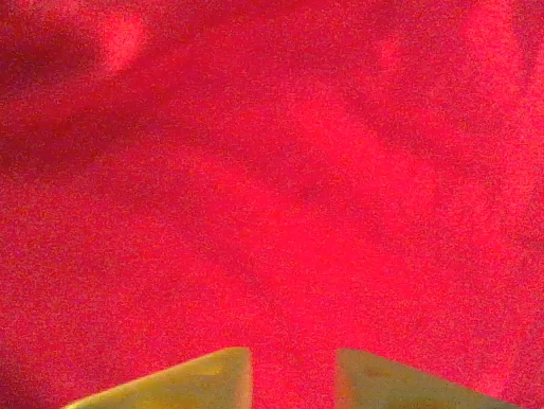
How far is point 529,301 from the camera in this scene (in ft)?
1.24

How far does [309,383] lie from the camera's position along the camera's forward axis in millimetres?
284

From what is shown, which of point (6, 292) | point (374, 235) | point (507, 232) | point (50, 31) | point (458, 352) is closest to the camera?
point (50, 31)

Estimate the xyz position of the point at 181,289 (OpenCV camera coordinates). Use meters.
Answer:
(-0.047, 0.044, 0.213)

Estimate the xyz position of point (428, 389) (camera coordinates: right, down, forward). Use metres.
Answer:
(0.027, 0.032, 0.068)

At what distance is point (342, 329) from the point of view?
277mm

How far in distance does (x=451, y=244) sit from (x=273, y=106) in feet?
0.59

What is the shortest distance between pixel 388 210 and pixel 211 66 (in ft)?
0.46

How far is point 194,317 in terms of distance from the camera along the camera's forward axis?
0.733ft

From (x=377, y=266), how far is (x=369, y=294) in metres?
0.02

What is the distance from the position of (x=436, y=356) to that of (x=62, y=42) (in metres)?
0.34

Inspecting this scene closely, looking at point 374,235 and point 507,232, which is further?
point 507,232

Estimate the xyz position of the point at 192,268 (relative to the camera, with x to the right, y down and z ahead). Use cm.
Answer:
(-4.1, 3.3, 21.2)

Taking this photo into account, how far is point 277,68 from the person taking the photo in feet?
0.63

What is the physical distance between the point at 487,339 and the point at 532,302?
6.0cm

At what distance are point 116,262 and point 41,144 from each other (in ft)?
0.20

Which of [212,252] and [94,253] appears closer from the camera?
[94,253]

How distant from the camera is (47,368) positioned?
0.650 ft

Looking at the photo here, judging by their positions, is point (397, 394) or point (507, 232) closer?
point (397, 394)

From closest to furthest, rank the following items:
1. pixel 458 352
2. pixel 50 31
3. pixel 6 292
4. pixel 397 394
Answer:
pixel 397 394
pixel 50 31
pixel 6 292
pixel 458 352

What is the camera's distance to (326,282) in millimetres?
255

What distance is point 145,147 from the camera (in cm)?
18.1

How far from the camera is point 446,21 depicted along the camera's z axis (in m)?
0.22
